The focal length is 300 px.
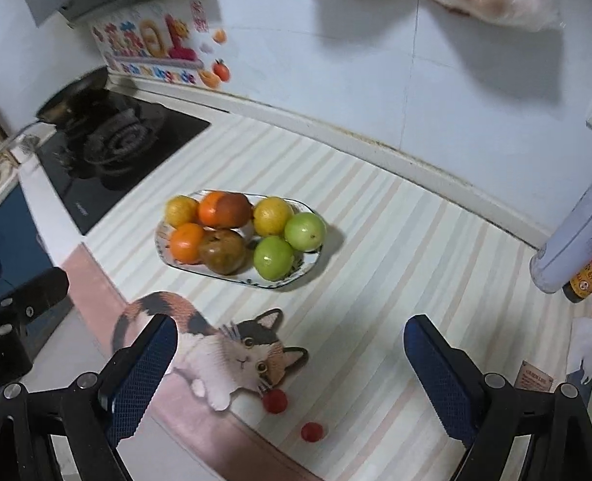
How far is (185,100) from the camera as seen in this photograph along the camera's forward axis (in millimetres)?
775

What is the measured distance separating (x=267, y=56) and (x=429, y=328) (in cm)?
57.5

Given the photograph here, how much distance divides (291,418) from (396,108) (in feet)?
1.583

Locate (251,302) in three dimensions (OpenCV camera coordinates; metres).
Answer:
(-0.063, 0.089, 0.423)

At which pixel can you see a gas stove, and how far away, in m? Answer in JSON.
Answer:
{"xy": [116, 147], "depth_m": 0.651}

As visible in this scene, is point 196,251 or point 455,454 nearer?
point 455,454

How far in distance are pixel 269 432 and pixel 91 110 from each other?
101.9 cm

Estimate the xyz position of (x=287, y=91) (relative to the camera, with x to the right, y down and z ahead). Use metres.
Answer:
(-0.016, -0.303, 0.558)

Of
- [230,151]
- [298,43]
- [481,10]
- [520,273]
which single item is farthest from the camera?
[230,151]

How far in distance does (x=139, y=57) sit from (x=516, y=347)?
1.227m

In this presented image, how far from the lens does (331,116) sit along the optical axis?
1.784 feet

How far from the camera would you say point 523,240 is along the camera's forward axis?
0.428 metres

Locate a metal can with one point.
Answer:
[583,235]

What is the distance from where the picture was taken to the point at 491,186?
42.3 centimetres

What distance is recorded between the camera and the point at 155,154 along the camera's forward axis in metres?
0.639

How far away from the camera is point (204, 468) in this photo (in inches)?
34.52

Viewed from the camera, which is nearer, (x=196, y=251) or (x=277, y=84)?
(x=196, y=251)

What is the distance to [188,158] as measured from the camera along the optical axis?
61.7cm

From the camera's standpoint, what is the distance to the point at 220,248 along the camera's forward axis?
0.397 metres

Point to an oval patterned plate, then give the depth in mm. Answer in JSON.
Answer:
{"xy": [306, 266], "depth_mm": 422}
